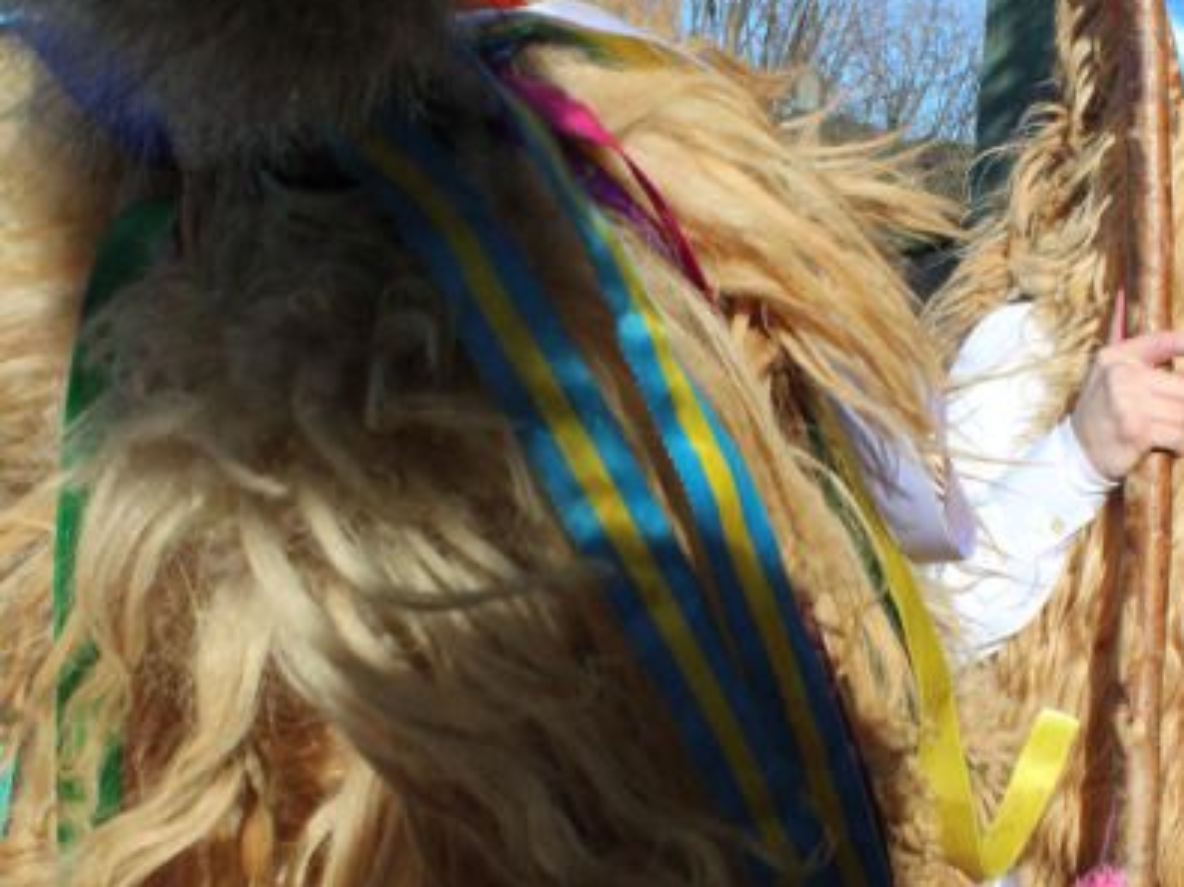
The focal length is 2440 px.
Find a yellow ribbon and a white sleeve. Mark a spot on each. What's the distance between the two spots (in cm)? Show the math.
Yellow ribbon: at (948, 726), depth ≈ 156.6 cm
White sleeve: at (1011, 483), depth ≈ 177.9 cm
Gap across the image ≈ 17.5 cm
Depth gap = 177.9 - 156.6 = 21.3 cm
Straight-line distance = sqrt(gap across the image^2 + depth gap^2) = sqrt(17.5^2 + 21.3^2) = 27.6 cm
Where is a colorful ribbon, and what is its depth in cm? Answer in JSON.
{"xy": [657, 573], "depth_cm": 132.5}
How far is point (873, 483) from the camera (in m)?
1.51
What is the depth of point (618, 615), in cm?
133.2
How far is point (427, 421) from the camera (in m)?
1.31
